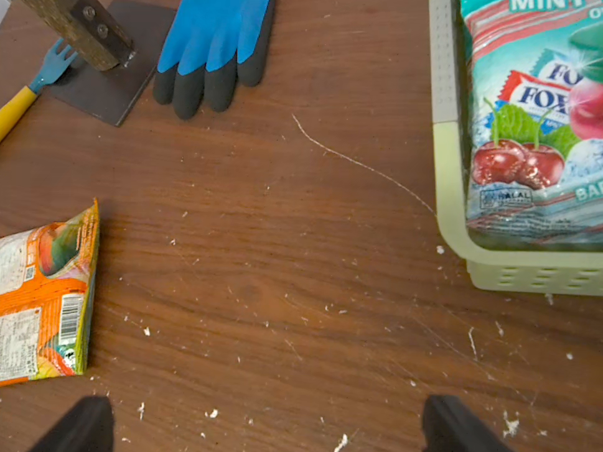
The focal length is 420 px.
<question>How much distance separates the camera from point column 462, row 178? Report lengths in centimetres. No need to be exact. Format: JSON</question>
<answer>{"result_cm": 21}</answer>
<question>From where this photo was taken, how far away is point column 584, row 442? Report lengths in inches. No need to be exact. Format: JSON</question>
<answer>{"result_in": 9}</answer>
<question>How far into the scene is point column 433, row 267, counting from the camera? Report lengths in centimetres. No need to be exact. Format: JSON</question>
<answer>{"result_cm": 28}</answer>
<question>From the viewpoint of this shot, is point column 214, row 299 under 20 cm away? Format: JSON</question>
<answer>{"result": false}</answer>
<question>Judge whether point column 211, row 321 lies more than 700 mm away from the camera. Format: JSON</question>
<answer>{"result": false}</answer>
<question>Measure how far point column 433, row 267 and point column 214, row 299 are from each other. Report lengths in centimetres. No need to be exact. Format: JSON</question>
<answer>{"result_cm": 15}</answer>
